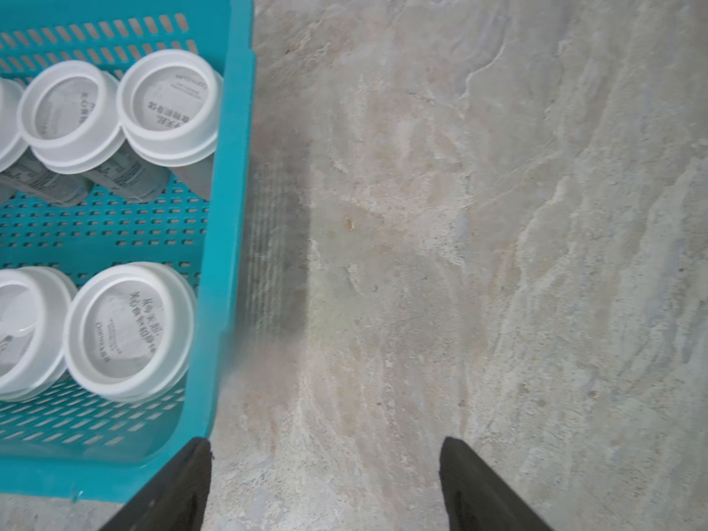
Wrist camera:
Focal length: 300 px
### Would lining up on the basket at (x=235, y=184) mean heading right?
nope

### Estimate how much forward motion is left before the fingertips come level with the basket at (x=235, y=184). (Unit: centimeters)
8.3 centimeters ahead.

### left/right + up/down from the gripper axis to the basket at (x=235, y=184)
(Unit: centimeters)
You'd move 4.5 centimeters left and 6.2 centimeters up.

